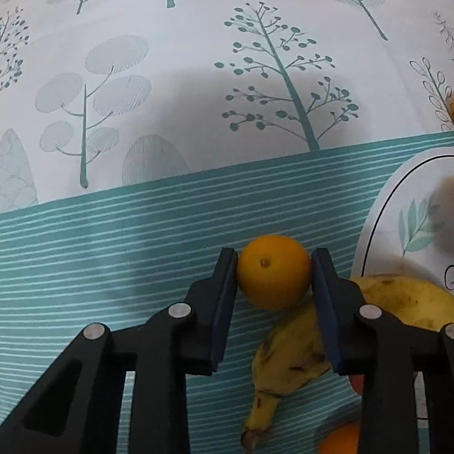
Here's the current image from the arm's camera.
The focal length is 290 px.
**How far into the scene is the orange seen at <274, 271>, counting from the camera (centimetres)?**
10.3 cm.

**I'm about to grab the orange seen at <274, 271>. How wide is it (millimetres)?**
About 29 mm, judging by the image.

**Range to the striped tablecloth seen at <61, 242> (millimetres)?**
About 117 mm from the camera.

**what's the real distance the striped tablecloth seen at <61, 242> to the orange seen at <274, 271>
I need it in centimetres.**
About 11.0 cm apart.

